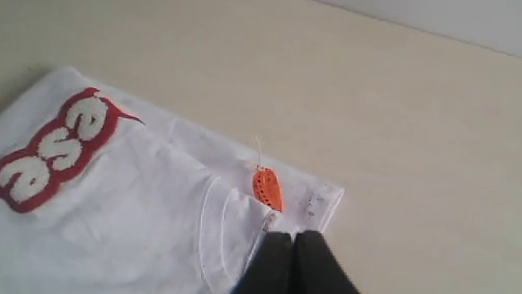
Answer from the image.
**Question:** Estimate the orange tag at (x=266, y=188)'s real width, not how big it looks in the image. Roughly is fine. Don't use digits.
**Answer:** Two centimetres.

**Question:** What's the end-to-end length of the orange tag at (x=266, y=188)? Roughly is fine. Don't use digits.
**Answer:** Three centimetres.

